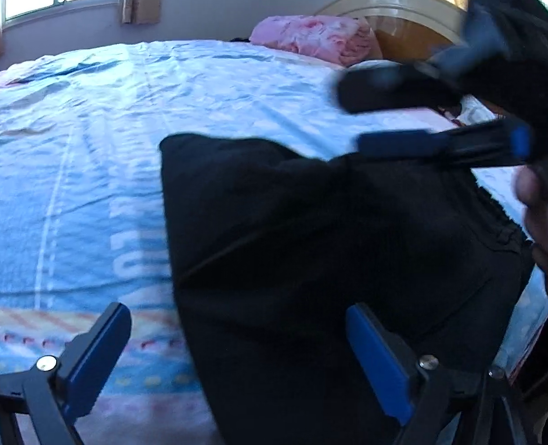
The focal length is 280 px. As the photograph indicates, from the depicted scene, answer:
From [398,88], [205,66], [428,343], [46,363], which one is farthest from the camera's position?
[205,66]

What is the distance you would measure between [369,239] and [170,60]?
68.6 cm

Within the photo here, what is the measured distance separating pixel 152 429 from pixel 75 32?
234.0cm

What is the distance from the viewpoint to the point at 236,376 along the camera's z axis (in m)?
0.100

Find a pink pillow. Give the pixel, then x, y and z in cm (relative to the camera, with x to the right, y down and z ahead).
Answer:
[312,36], at (20.7, -85.4, 105.2)

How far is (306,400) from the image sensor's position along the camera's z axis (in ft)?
0.314

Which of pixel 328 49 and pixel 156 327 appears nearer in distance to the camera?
pixel 156 327

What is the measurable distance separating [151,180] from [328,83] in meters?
0.607

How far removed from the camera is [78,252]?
13.6 cm

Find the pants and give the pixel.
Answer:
(312, 258)

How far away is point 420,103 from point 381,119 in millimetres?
457

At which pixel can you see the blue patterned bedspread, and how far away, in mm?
[42, 169], 189 mm

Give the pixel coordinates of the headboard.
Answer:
(388, 11)

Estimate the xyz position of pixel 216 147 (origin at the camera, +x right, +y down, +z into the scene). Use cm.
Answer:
(-3.5, -4.7, 16.5)

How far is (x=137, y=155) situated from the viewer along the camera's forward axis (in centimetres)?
22.9

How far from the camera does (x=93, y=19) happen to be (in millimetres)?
1270

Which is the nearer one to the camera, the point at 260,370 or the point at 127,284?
the point at 260,370

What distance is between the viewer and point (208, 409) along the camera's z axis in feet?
0.318

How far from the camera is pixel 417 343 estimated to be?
11.2 cm

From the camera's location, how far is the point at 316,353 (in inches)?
4.18

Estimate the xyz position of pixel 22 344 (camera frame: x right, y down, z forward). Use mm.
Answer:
(-125, 63, 84)
